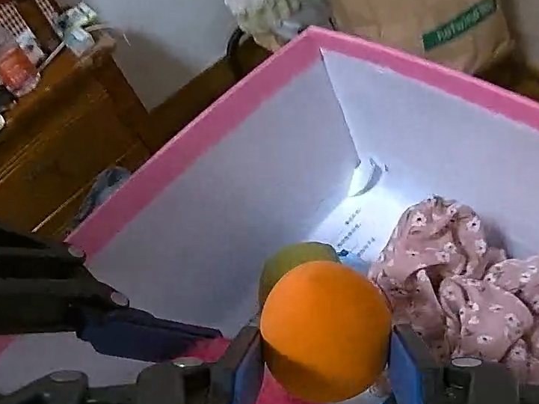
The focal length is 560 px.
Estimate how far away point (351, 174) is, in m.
0.305
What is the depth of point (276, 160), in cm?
26.2
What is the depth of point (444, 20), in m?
0.920
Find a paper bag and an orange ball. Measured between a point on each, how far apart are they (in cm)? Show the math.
Paper bag: at (433, 5), depth ≈ 90.3 cm
Orange ball: at (324, 319), depth ≈ 14.0 cm
Offset in the image plane ≈ 43.2 cm
Depth offset = 90.3 - 14.0 = 76.3 cm
Straight-line distance = √(offset in the image plane² + depth offset²) = √(43.2² + 76.3²) = 87.7 cm
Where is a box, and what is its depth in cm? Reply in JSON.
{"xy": [345, 130], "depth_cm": 28.6}
